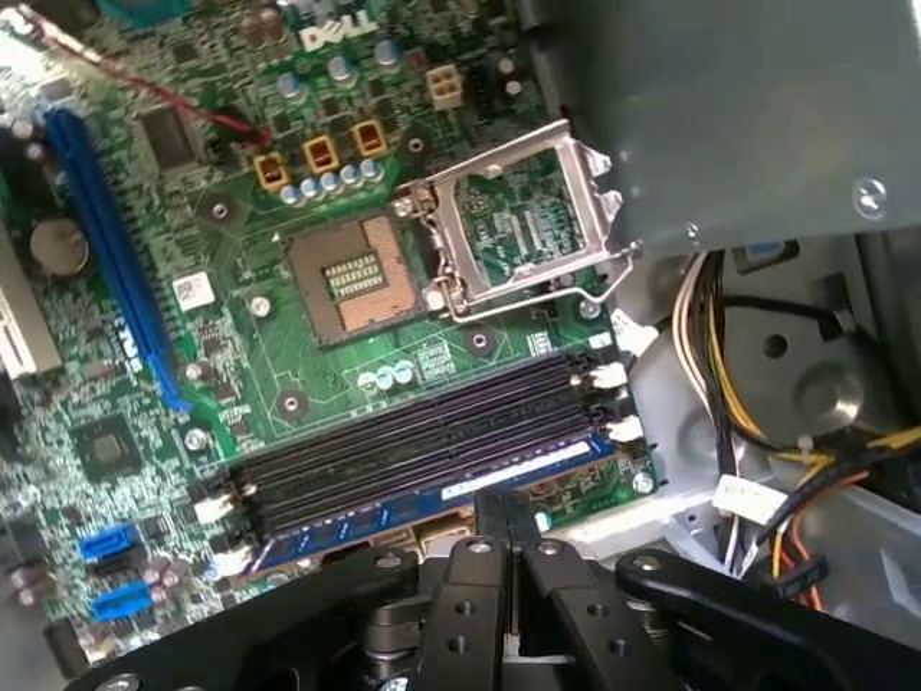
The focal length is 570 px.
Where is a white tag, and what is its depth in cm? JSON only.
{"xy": [743, 497], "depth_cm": 20.3}
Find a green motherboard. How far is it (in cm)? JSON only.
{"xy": [285, 277], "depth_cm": 21.0}
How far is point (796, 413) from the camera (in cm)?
23.6
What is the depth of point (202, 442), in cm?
21.4
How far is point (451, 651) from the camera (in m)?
0.078
